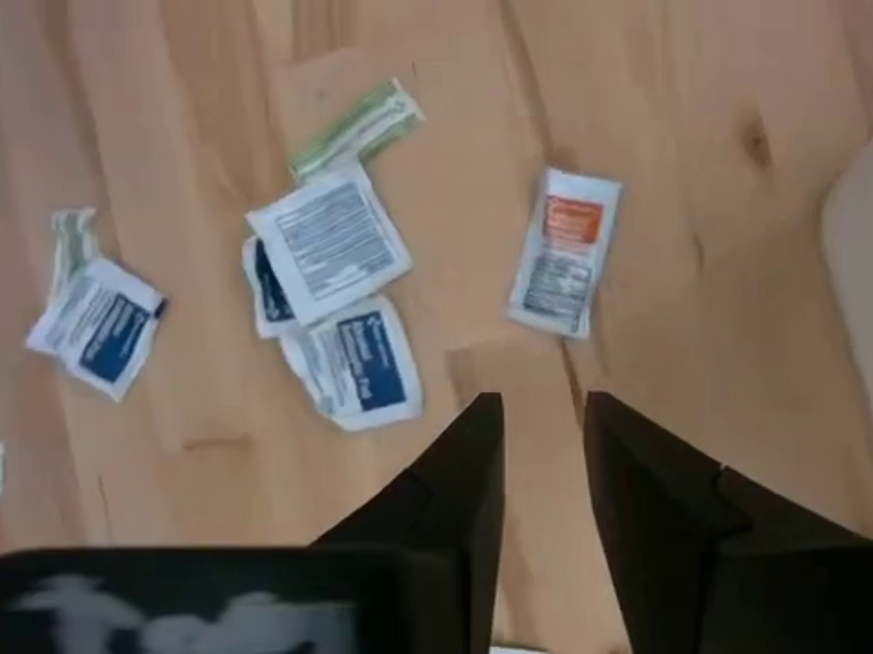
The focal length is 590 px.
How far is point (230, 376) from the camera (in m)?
0.256
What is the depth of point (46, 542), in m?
0.282
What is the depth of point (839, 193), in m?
0.200
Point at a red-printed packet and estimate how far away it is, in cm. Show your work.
Pixel: (562, 253)
Edges: (546, 331), (582, 175)
Size in the image = √((582 − 546)² + (331 − 175)²) = 160 px
Physical size ≈ 6.0 cm
Distance from the camera = focal length × physical size / size in the image = 590 × 6.0 / 160 = 22.1 cm
